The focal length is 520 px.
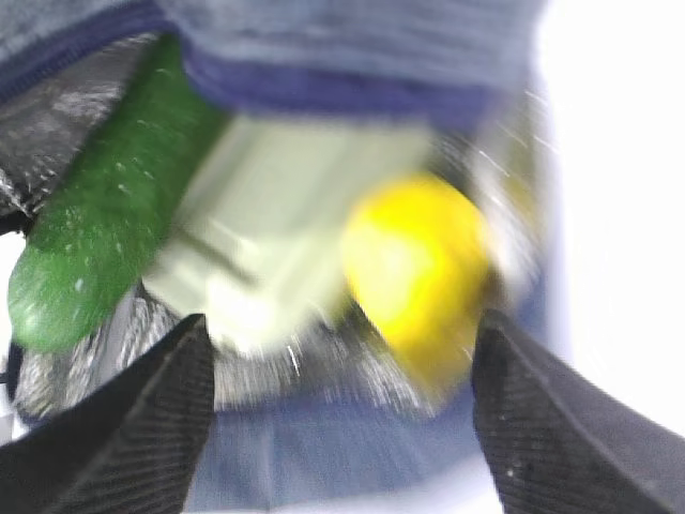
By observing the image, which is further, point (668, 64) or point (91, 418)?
point (668, 64)

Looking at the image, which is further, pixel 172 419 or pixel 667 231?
pixel 667 231

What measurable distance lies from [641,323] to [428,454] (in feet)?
0.365

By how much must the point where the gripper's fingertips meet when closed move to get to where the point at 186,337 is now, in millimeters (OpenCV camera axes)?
(-30, -6, -18)

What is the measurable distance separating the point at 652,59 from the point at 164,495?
29.8cm

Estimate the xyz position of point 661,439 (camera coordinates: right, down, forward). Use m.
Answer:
(0.043, 0.027, 0.071)

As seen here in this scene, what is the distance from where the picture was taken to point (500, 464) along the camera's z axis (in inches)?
4.07

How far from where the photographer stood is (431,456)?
0.236m

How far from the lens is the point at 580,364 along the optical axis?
0.234 m

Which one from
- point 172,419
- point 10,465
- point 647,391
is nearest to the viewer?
point 10,465

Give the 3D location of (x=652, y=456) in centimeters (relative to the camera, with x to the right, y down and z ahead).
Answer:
(3.9, 2.8, 6.7)

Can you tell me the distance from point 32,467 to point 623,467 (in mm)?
72

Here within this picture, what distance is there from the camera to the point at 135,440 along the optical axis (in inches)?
3.16

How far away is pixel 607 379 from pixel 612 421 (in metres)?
0.176

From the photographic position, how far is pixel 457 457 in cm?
23.3

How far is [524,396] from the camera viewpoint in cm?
9.2

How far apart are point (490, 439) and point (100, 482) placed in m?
0.074

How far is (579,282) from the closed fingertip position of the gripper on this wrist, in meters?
0.166

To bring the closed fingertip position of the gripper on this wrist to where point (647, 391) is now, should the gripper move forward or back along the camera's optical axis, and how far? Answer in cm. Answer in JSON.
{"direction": "forward", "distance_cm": 10.7}

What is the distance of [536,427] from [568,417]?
11 mm

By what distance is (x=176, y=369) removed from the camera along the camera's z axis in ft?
0.320

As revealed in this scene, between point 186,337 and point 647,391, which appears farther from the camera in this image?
point 647,391

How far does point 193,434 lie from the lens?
0.109m

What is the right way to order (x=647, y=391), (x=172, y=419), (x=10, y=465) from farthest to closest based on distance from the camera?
(x=647, y=391) → (x=172, y=419) → (x=10, y=465)

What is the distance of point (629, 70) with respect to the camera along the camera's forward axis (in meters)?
0.277

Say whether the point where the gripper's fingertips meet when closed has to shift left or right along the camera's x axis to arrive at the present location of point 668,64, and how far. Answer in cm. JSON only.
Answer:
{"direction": "right", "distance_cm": 16.8}

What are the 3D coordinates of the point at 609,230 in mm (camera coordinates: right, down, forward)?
(125, -3, 251)
